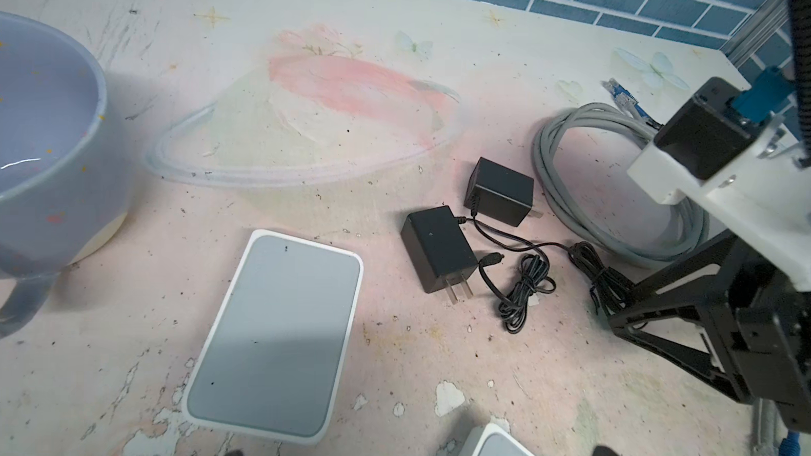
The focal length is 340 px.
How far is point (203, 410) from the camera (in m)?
0.163
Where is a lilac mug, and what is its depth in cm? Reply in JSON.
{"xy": [43, 141], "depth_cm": 20.5}
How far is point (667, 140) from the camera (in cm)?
16.5
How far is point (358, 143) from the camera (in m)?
0.296
